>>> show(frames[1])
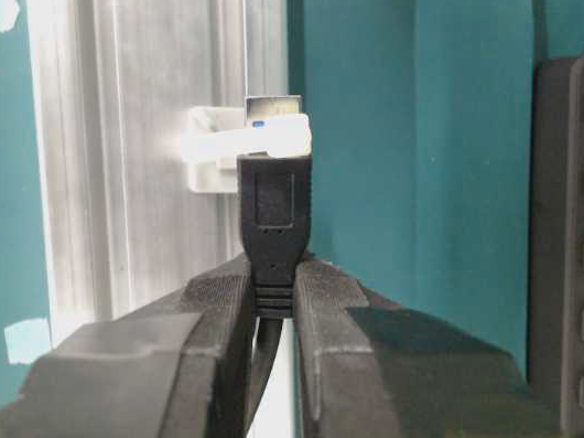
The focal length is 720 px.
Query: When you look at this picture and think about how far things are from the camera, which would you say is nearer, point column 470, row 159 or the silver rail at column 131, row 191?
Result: The silver rail at column 131, row 191.
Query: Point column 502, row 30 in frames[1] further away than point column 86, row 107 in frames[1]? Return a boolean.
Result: True
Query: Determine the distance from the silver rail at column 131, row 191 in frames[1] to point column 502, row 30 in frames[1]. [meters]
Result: 0.120 m.
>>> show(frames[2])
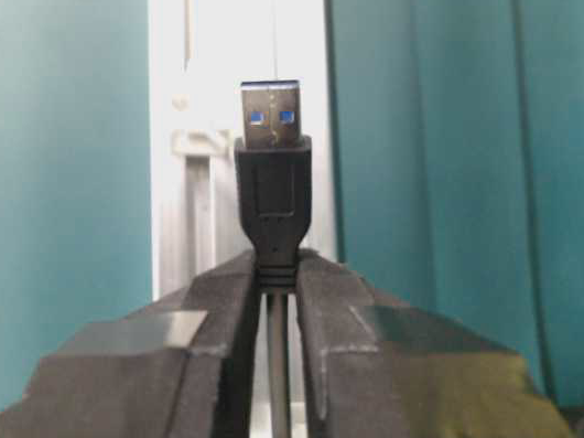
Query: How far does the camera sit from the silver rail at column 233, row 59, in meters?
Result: 0.246 m.
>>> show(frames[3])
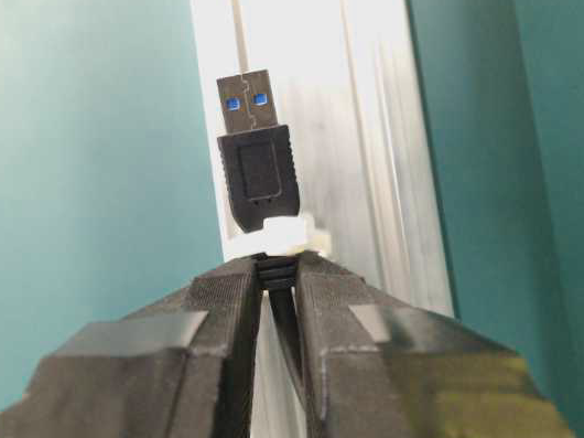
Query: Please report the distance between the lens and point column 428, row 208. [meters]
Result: 0.207 m.
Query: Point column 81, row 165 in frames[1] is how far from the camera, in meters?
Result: 0.181 m.
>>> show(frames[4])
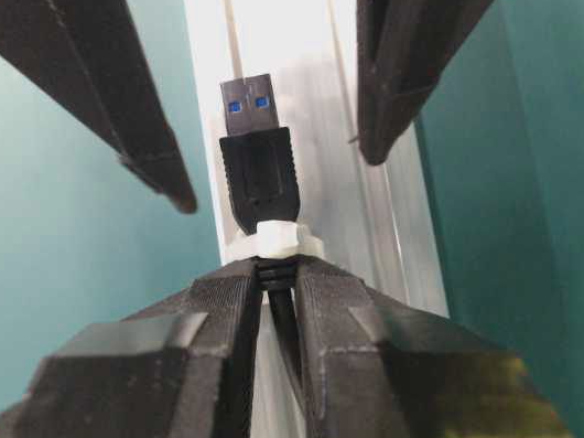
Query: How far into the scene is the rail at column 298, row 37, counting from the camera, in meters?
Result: 0.221 m.
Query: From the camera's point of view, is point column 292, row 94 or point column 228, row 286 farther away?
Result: Point column 292, row 94.
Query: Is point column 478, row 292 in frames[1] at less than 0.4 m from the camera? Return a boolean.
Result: True
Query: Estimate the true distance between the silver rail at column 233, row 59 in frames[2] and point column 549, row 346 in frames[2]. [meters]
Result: 0.159 m.
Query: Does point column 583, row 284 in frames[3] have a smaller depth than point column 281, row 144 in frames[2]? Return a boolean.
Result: False
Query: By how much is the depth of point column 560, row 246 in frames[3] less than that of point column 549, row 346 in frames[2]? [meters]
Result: 0.046 m.
